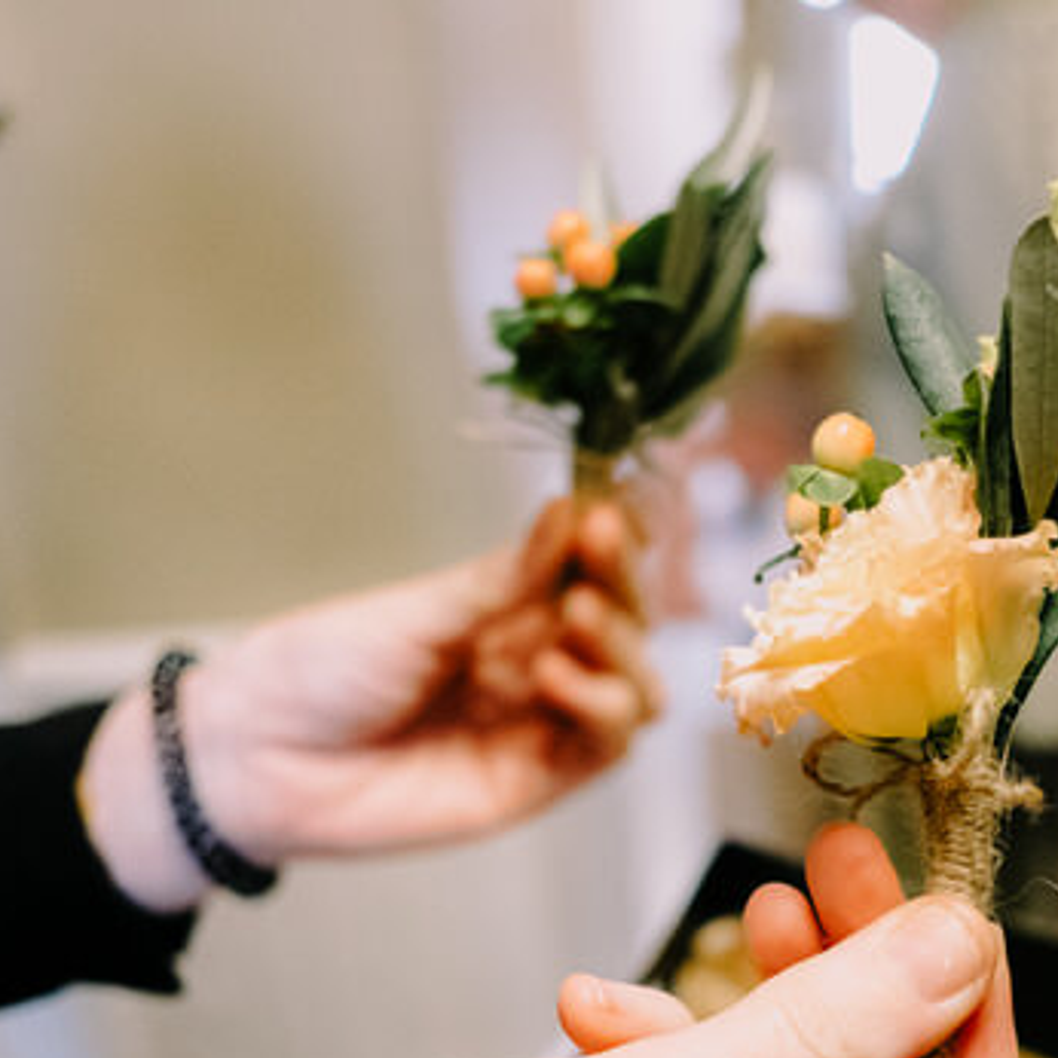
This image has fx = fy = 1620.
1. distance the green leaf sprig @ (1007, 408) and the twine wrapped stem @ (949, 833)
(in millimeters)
My estimate is 63mm.
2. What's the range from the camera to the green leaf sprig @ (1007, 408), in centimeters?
Estimated at 21.5cm.
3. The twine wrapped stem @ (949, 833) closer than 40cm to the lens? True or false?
True
